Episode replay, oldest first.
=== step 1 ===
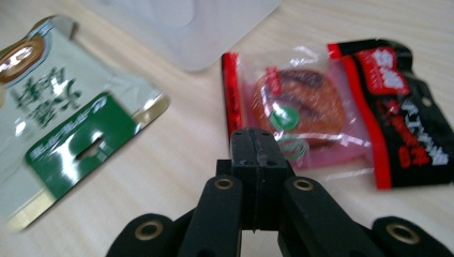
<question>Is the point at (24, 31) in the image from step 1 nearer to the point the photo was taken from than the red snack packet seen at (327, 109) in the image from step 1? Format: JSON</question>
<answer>{"answer": false}</answer>
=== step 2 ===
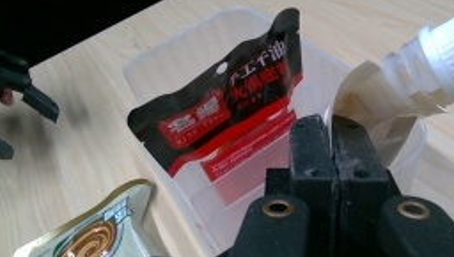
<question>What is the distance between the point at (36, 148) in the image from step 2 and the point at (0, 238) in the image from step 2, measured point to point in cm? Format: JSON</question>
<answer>{"answer_cm": 10.8}</answer>
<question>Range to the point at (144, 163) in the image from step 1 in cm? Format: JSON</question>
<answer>{"answer_cm": 16.2}</answer>
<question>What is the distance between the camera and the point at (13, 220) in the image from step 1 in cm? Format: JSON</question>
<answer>{"answer_cm": 14.9}</answer>
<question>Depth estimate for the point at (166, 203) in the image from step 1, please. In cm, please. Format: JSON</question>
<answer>{"answer_cm": 14.7}</answer>
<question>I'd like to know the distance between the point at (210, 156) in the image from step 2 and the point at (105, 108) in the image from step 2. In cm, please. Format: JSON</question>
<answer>{"answer_cm": 24.9}</answer>
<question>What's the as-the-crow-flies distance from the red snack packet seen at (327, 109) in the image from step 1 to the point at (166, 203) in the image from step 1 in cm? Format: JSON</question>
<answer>{"answer_cm": 11.9}</answer>
